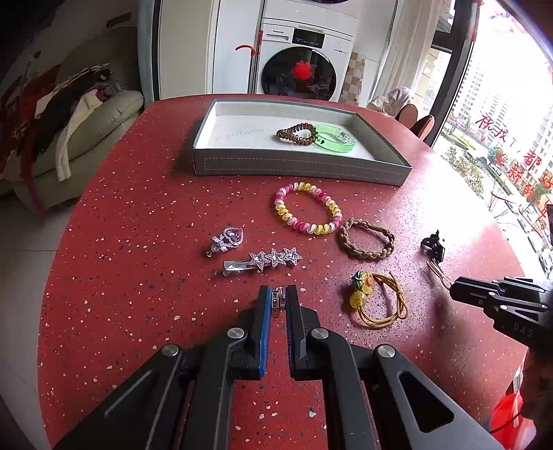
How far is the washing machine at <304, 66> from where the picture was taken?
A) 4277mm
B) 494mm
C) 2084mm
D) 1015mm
D) 1015mm
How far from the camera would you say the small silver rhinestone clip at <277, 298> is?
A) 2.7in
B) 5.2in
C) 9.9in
B) 5.2in
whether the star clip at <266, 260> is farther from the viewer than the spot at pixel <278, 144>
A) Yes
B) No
B) No
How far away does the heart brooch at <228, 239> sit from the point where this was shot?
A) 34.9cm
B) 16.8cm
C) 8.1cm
B) 16.8cm
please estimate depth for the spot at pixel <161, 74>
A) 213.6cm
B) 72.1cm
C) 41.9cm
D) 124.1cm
B) 72.1cm
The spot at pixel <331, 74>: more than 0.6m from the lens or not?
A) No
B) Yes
B) Yes
